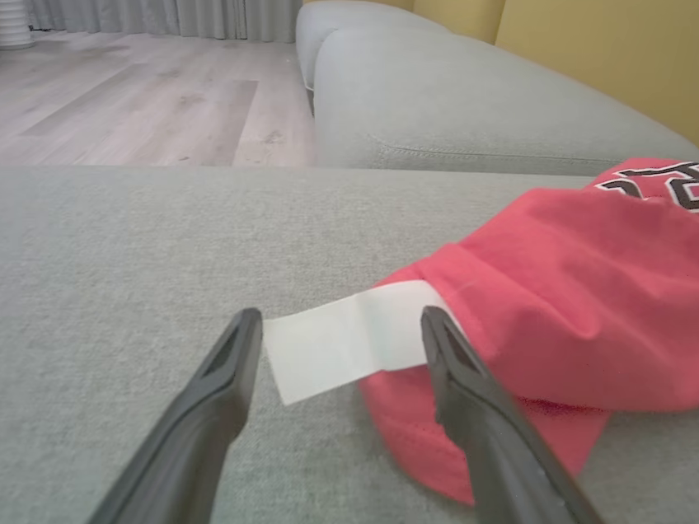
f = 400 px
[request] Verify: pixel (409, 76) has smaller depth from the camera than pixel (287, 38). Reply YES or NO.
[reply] YES
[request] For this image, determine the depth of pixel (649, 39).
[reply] 79.5 cm
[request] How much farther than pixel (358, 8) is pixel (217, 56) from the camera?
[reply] 66.8 cm
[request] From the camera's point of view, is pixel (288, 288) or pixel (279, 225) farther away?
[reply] pixel (279, 225)
